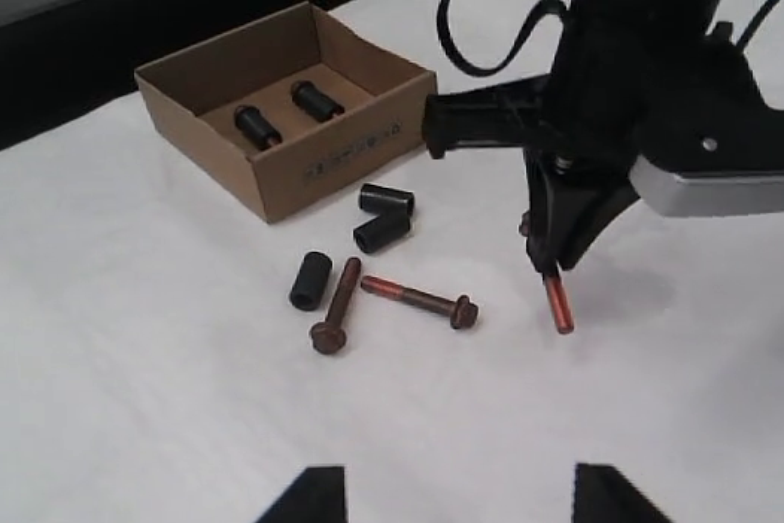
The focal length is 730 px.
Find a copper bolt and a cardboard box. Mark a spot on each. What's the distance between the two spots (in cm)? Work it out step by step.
Copper bolt: at (558, 297), depth ≈ 36.0 cm
Cardboard box: at (193, 88), depth ≈ 52.2 cm
Difference in the image plane ≈ 28.0 cm
Depth difference = 52.2 − 36.0 = 16.2 cm
Straight-line distance = √(difference in the image plane² + depth difference²) = √(28.0² + 16.2²) = 32.3 cm
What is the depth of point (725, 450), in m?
0.38
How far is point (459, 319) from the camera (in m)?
0.41
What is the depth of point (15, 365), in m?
0.39
